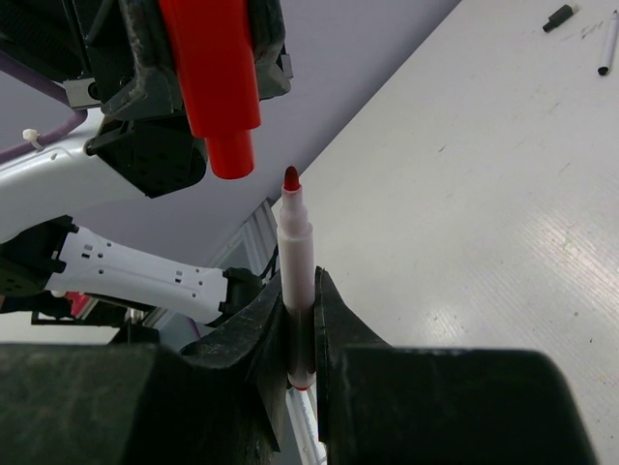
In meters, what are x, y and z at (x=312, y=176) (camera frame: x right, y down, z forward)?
(-0.008, -0.104, 0.737)

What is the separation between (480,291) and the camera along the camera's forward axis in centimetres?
42.9

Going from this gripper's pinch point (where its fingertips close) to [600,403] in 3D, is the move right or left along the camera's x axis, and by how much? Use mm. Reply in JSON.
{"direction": "right", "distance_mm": 246}

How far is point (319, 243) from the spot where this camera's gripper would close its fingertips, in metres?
0.498

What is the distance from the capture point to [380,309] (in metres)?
0.511

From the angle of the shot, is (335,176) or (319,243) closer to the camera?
(319,243)

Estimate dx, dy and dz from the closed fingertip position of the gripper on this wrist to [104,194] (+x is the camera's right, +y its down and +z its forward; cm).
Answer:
(-15.4, -4.6, 13.4)

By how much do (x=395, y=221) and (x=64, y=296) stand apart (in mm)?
1336

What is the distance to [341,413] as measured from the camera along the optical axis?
0.031 meters

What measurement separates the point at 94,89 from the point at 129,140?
0.108 metres

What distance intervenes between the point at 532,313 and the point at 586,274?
0.062 metres

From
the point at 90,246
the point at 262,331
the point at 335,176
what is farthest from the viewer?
the point at 335,176

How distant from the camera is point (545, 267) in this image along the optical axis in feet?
1.280

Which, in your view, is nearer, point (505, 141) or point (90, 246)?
point (90, 246)

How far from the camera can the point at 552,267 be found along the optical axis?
38.6cm

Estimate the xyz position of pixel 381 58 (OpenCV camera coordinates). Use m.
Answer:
(0.118, -0.315, 0.695)

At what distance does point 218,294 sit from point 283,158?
35.9cm

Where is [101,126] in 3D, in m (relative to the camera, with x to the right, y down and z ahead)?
(-0.147, -0.071, 0.257)

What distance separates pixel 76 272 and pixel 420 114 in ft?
1.694

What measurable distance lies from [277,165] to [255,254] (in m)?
0.184

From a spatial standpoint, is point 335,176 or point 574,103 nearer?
point 574,103

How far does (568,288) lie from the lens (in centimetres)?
36.9

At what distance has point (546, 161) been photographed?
1.418 ft

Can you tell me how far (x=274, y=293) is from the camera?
0.113 metres

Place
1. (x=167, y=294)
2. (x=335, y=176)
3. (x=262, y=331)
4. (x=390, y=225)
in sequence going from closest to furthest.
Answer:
(x=262, y=331) → (x=167, y=294) → (x=390, y=225) → (x=335, y=176)

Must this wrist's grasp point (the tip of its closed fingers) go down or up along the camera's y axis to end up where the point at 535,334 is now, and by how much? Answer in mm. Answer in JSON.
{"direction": "down", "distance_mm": 84}

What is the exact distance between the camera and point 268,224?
774mm
